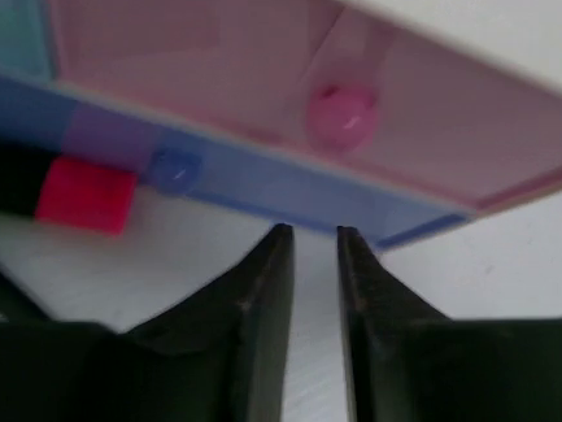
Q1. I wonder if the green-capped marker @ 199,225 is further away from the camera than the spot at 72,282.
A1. No green-capped marker in view

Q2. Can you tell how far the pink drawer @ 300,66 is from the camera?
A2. 12.4 centimetres

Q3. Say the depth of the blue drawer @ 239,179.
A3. 21.0 centimetres

